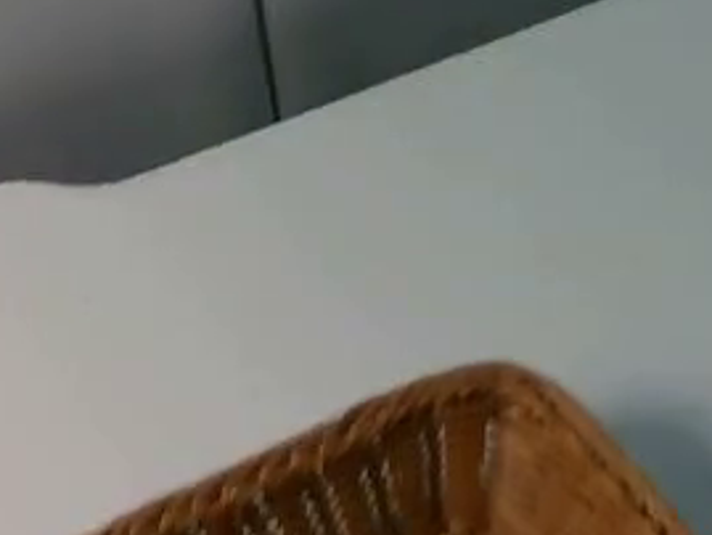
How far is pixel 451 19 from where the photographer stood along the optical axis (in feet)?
2.87

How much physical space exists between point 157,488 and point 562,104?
27.6cm

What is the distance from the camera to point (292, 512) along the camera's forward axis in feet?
1.83

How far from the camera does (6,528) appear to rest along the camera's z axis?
621 millimetres

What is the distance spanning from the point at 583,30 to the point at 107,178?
0.26m

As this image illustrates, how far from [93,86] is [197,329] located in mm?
174

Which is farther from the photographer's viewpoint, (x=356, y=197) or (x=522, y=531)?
(x=356, y=197)

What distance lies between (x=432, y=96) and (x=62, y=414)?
241mm

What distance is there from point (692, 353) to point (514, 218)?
0.11 metres

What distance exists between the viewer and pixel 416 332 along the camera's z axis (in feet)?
2.21

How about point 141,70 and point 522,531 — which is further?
point 141,70

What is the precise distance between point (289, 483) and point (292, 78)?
0.34 meters

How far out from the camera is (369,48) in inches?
33.91

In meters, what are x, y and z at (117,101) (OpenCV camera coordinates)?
(-0.117, -0.082, 0.812)

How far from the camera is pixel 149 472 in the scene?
633mm

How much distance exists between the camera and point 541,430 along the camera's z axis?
559mm

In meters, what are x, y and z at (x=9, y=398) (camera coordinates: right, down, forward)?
(-0.137, 0.052, 0.666)

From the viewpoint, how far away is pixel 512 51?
0.80m

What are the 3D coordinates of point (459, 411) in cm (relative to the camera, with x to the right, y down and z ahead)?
(3.6, 5.0, 56.7)

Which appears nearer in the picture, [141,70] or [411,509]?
[411,509]

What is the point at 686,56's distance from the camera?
0.79 meters
